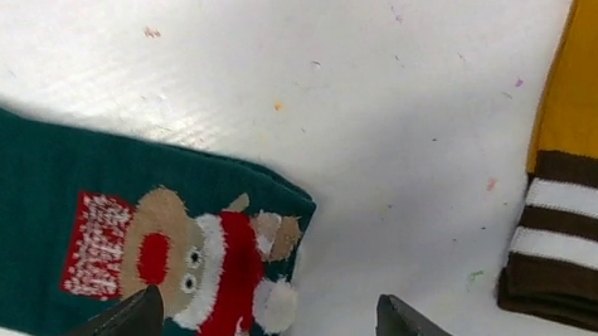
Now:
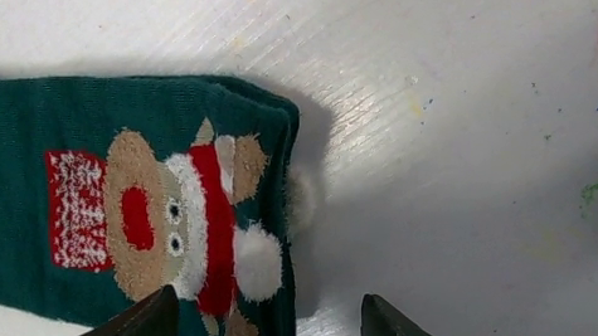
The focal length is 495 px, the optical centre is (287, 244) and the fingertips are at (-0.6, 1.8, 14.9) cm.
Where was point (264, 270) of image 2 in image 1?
[287, 312]
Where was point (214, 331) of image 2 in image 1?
out of view
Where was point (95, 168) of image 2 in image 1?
[124, 212]
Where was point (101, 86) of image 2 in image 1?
[152, 150]
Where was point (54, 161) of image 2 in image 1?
[87, 201]
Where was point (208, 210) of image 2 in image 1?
[226, 261]
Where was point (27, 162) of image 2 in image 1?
[56, 198]
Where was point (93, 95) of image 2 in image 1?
[141, 155]
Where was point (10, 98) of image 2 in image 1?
[50, 141]
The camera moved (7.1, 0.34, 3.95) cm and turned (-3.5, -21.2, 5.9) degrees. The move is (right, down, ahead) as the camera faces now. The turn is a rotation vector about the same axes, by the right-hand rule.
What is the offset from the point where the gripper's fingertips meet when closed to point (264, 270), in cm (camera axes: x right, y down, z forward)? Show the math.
Match in image 1: (287, 312)
Lens distortion: small
With the camera's turn undone = (287, 312) rotated by (3.5, 21.2, -5.9) degrees = (484, 275)
Disparity in x = 484 - 264 = 220 px
Pixels from centre = 484 - 287 = 197 px
Depth = (focal length · move right - pixels from centre · move ahead) / disparity = (495 · 7.1 - 197 · 3.95) / 220 = (3514.5 - 778.15) / 220 = 2736.35 / 220 = 12.4 cm
Right of the camera = (x - centre x) · depth / focal length = (264 - 287) · 12.4 / 495 = -0.6 cm
Down from the camera = (y - centre y) · depth / focal length = (270 - 244) · 12.4 / 495 = 0.7 cm
From the fingertips = (right, down, depth) - fingertips = (-0.6, 0.7, 12.4) - (-0.6, 1.8, 14.9) = (0.0, -1.1, -2.5) cm
Between the fingers? no
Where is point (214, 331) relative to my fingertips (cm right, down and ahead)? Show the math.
Match in image 1: out of view, so can't triangulate
Estimated depth ≈ 15.9 cm
Right of the camera = (x - centre x) · depth / focal length = (214 - 287) · 15.9 / 495 = -2.3 cm
Down from the camera = (y - centre y) · depth / focal length = (331 - 244) · 15.9 / 495 = 2.8 cm
From the fingertips = (right, down, depth) - fingertips = (-2.3, 2.8, 15.9) - (-0.6, 1.8, 14.9) = (-1.7, 1.0, 1.0) cm
Between the fingers? maybe
